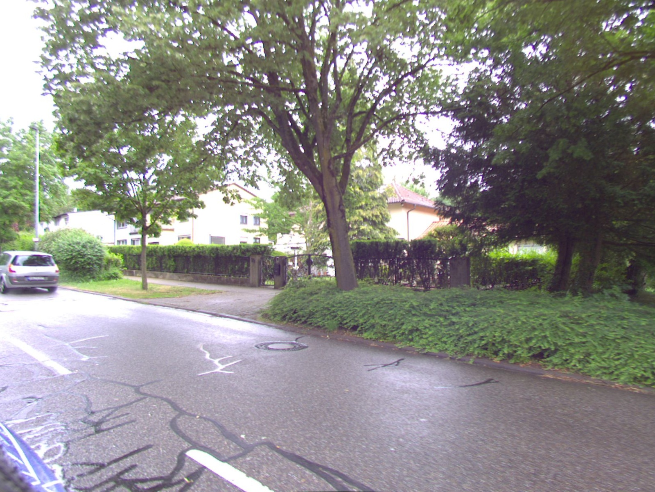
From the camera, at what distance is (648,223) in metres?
9.86

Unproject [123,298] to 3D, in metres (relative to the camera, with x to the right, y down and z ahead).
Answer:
(-7.45, 1.85, 15.18)

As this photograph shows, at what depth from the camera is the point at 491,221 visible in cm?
1263

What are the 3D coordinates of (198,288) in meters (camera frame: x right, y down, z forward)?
(-5.90, 1.86, 18.92)

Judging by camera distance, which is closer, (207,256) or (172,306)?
(172,306)

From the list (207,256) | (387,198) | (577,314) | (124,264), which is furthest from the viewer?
(124,264)

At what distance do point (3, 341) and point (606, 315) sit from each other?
32.1ft

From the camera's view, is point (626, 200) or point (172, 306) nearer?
point (626, 200)

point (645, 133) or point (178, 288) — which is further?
point (178, 288)

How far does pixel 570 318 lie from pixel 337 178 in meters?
5.61

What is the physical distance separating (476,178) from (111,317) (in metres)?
10.9

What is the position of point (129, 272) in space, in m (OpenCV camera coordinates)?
(-12.46, 1.58, 26.22)

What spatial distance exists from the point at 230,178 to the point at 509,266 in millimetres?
11111

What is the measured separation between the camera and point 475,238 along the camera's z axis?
1282 cm

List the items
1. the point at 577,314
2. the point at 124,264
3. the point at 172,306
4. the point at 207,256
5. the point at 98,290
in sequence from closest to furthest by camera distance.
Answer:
the point at 577,314 → the point at 172,306 → the point at 98,290 → the point at 207,256 → the point at 124,264

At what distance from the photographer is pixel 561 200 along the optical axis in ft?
30.7

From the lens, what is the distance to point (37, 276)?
48.9 ft

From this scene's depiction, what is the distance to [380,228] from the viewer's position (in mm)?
20884

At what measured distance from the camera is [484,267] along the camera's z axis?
13.1 m

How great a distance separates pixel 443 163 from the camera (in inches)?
448

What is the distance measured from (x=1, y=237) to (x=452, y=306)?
128ft

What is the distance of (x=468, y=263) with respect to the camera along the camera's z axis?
38.3 feet

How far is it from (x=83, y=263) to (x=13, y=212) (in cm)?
1925
